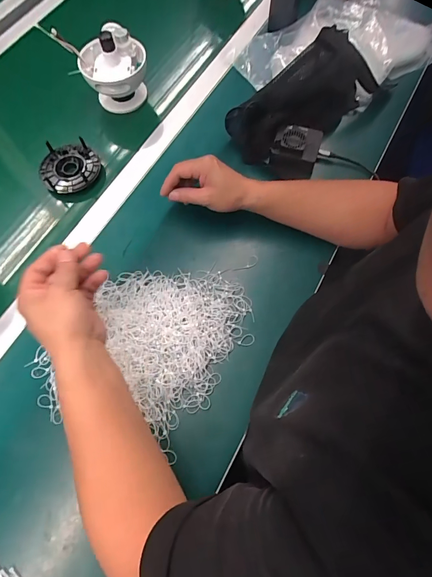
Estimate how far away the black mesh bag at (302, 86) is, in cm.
60.2
